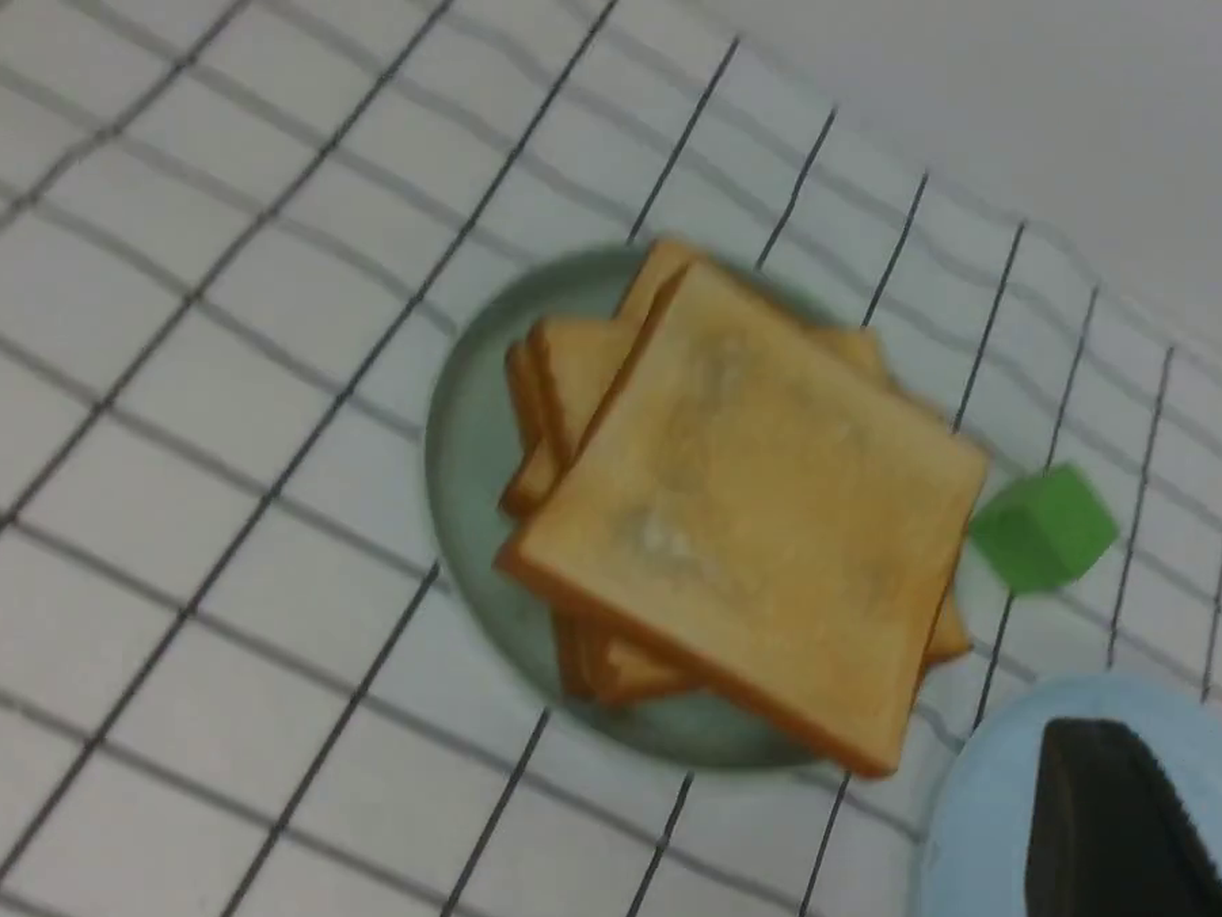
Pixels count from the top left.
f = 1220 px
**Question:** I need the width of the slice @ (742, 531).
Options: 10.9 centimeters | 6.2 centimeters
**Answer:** 10.9 centimeters

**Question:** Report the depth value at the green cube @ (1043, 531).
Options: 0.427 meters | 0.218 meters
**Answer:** 0.427 meters

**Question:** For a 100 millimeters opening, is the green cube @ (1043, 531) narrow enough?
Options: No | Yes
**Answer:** Yes

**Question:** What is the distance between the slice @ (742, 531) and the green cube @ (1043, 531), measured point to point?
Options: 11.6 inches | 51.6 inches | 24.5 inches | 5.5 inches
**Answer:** 5.5 inches

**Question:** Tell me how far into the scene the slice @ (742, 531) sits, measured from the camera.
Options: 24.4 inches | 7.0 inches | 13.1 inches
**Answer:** 13.1 inches

